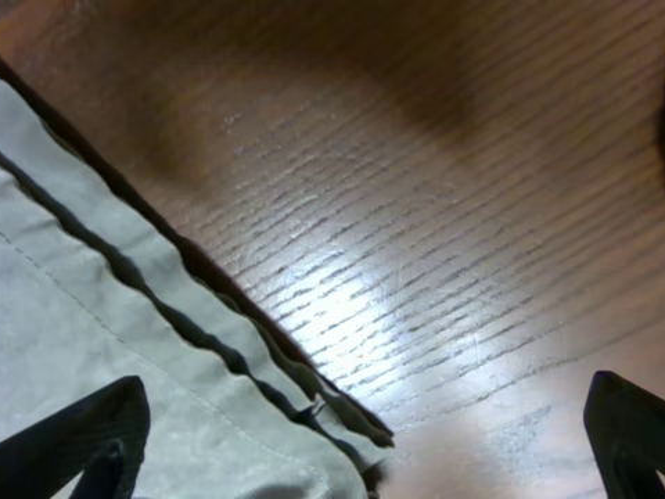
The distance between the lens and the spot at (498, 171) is 13 cm.
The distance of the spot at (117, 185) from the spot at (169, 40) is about 4 cm.
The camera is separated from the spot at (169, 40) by 12 cm.
